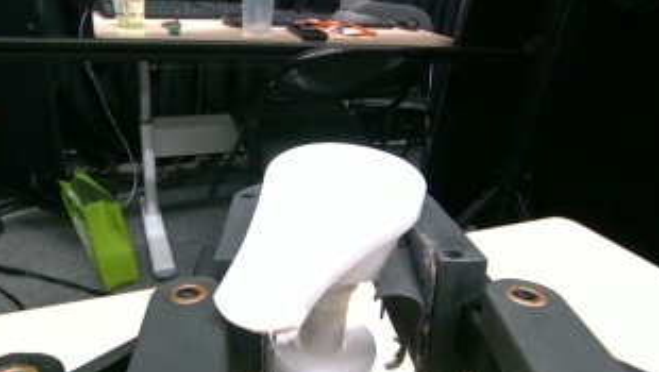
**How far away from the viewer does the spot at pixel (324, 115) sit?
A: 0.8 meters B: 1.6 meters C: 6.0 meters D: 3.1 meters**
B

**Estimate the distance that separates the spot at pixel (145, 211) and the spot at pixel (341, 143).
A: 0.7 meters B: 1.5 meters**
A

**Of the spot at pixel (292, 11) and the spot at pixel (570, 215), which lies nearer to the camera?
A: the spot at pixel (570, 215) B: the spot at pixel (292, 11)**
A

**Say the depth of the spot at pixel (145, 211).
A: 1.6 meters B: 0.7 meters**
A

